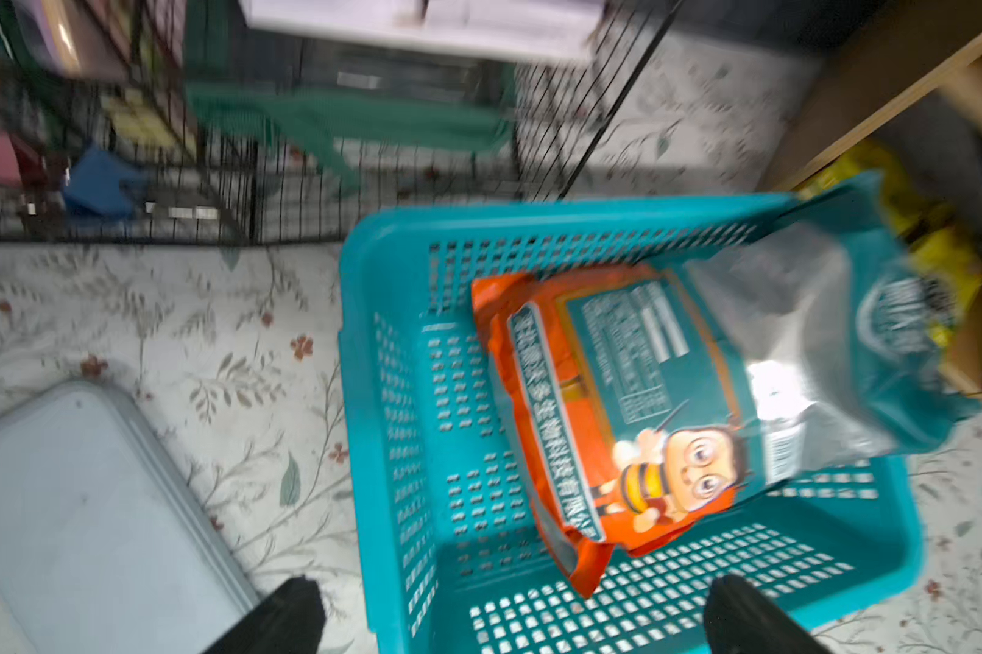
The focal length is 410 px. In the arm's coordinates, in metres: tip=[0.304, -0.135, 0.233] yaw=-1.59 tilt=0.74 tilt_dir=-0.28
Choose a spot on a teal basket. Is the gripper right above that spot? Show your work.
Teal basket: at (498, 653)
Spot straight below the gripper: (440, 510)
Offset right in the image ≈ 0.031 m
Offset up in the image ≈ -0.071 m
Image right, in the arm's axes = (cos(yaw), sin(yaw)) = (cos(-1.59), sin(-1.59)) = (-0.019, -1.000)
Image up, in the arm's axes = (-sin(yaw), cos(yaw)) = (1.000, -0.019)
Move = offset right · image right + offset up · image up = 0.031 · (-0.019, -1.000) + (-0.071) · (1.000, -0.019) = (-0.072, -0.030) m
Goal = tip + move = (0.304, -0.135) + (-0.072, -0.030) = (0.232, -0.165) m
Length of the move = √((-0.072)² + (-0.030)²) = 0.078 m
Lined up (within 0.02 m)? 0.078 ≥ 0.02, so no
